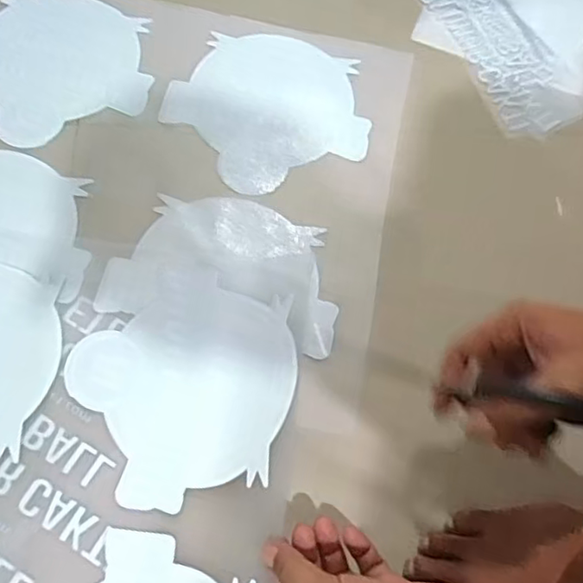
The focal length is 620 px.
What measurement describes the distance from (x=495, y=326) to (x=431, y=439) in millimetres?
126

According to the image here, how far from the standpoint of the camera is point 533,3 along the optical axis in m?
0.698

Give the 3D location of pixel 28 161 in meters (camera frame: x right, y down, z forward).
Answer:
(-0.247, -0.122, 0.571)

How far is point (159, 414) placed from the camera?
0.496 metres

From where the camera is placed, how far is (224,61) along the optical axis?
2.078 feet

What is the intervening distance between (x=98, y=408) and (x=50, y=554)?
4.38 inches

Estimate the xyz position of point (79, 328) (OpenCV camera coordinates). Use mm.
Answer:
(-180, 32, 516)

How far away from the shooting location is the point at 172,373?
0.511m

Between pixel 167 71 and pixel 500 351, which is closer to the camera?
pixel 500 351

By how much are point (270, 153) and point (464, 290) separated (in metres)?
0.226

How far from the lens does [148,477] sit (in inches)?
18.68

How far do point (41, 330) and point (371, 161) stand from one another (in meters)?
0.345

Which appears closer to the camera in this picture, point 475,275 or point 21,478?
point 21,478

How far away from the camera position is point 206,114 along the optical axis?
61.0 cm

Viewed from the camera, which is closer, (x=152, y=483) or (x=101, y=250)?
(x=152, y=483)

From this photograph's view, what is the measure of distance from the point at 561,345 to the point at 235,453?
0.800ft

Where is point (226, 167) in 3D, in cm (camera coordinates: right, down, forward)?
(-6.3, -11.9, 59.3)

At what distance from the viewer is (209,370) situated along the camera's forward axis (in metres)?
0.513

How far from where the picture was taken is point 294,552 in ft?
1.325

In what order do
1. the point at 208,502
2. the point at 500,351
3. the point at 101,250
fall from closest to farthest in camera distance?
the point at 500,351 < the point at 208,502 < the point at 101,250

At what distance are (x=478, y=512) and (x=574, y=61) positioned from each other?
0.484 metres

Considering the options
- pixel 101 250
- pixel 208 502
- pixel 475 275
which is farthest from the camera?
pixel 475 275

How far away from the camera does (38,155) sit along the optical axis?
22.67 inches
